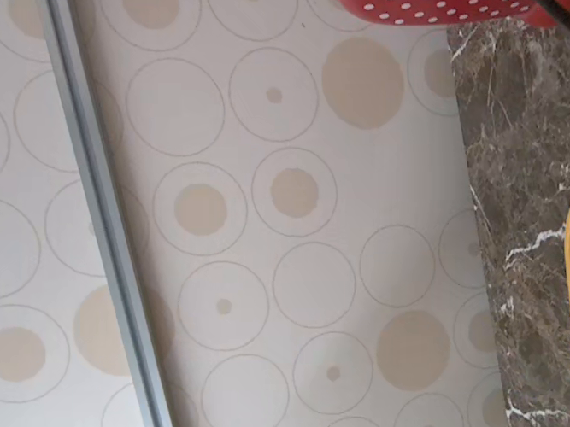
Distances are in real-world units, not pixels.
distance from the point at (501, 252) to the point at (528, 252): 7.2 cm.
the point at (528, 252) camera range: 55.2 cm.
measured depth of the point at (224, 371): 74.6 cm.
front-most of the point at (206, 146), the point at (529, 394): The point at (529, 394).
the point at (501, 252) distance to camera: 62.3 cm.
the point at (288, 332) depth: 75.1 cm.
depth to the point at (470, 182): 68.9 cm.
